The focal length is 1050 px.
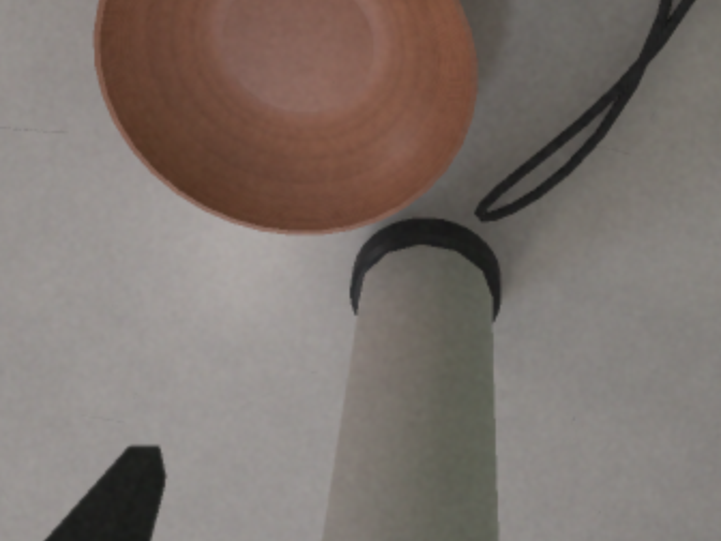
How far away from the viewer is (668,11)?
0.515 metres

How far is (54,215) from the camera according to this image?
63.2 centimetres

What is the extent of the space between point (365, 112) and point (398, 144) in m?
0.026

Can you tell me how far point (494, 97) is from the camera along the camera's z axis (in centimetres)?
55.9

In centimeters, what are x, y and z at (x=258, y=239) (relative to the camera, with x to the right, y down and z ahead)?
(-6.0, -1.9, 62.9)

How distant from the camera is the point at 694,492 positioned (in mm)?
723

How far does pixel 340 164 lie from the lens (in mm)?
575

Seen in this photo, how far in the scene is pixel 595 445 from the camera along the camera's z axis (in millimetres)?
704

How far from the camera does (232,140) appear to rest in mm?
575

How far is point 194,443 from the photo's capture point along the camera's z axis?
73.4cm

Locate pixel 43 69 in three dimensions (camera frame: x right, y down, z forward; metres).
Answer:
(-0.168, -0.108, 0.576)
